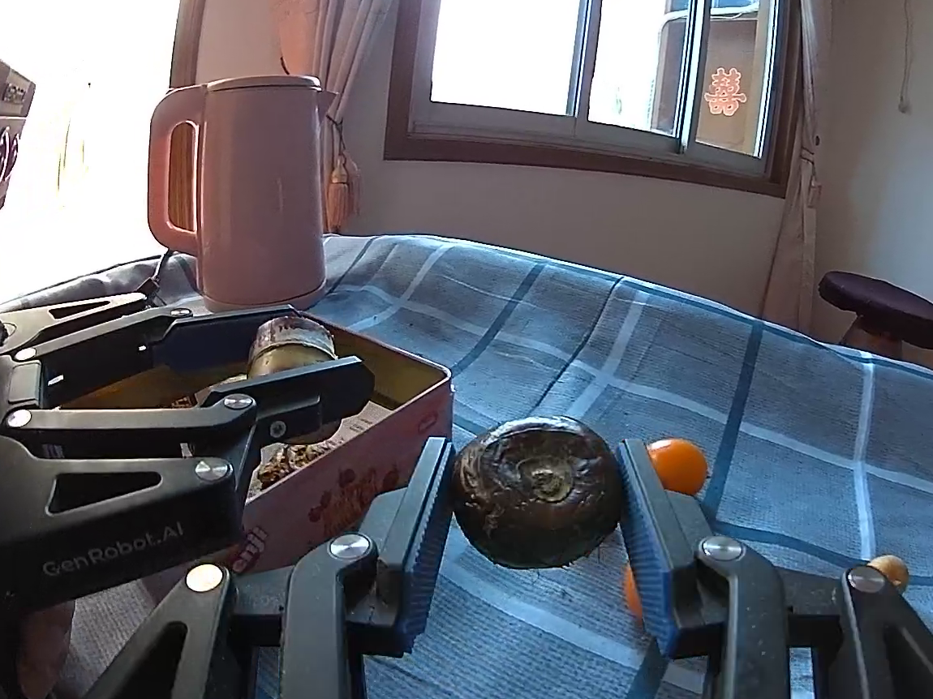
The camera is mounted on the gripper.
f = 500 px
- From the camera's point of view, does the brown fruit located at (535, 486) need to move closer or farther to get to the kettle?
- Farther.
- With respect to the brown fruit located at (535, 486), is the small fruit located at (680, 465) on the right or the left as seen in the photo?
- Right.
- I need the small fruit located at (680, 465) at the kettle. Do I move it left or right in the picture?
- Left.
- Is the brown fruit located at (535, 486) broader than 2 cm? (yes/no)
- Yes.
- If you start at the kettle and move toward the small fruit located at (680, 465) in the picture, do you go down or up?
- Down.
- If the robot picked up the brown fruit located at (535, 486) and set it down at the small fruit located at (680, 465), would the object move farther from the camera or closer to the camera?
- Farther.
